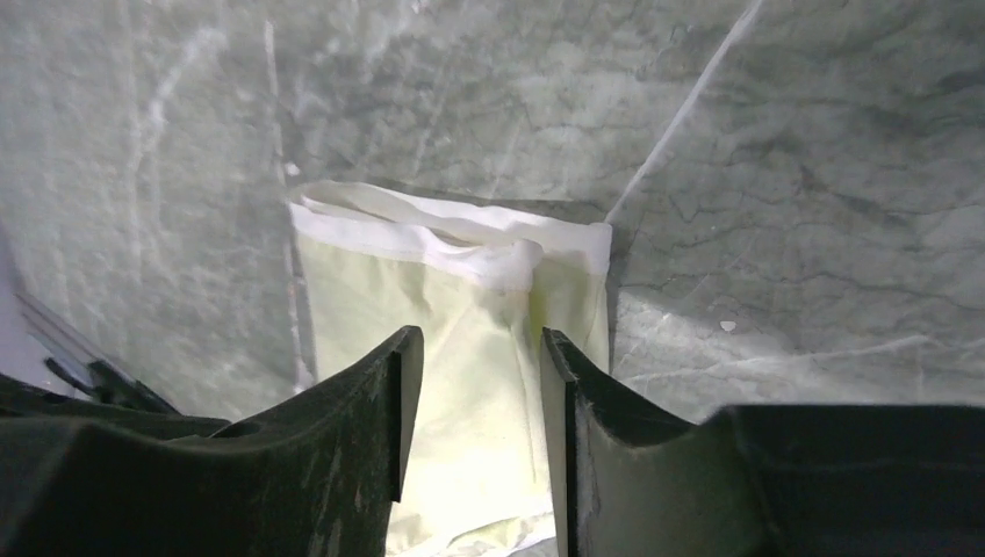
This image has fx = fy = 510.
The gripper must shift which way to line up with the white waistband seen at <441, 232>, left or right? left
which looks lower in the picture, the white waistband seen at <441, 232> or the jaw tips the jaw tips
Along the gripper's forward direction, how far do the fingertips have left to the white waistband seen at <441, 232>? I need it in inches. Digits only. 2.4
